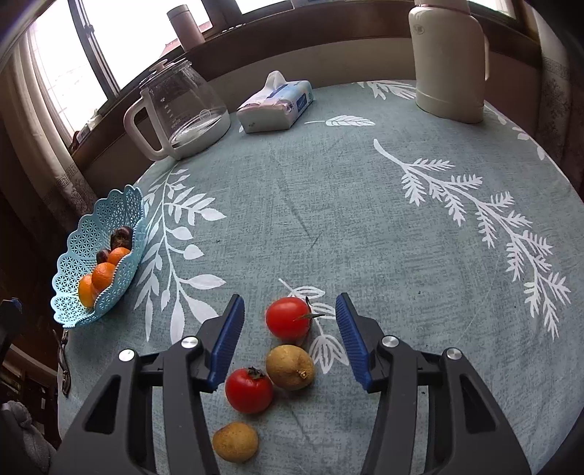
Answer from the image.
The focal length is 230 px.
Am I right that the spot at pixel [411, 361] is closer to the camera than the spot at pixel [468, 343], or not? Write 1 for yes and 0 for no.
=> 1
How far does the camera sit from the spot at pixel [213, 233]? Round it.
=> around 0.22 metres
Does the spot at pixel [313, 409] or the spot at pixel [169, 314] sit farther from the camera?
=> the spot at pixel [169, 314]
Using depth, how far is the spot at pixel [169, 314] from the spot at pixel [305, 291]? Round it.
=> around 0.13 metres
Find the depth of the spot at pixel [419, 327]. Round it.
=> around 0.11 metres
What's the camera's distance to the spot at pixel [305, 291]? Round it.
=> around 0.16 metres
Give the 3D distance separating the spot at pixel [213, 233] and the spot at pixel [411, 361]. Round it.
=> around 0.21 metres
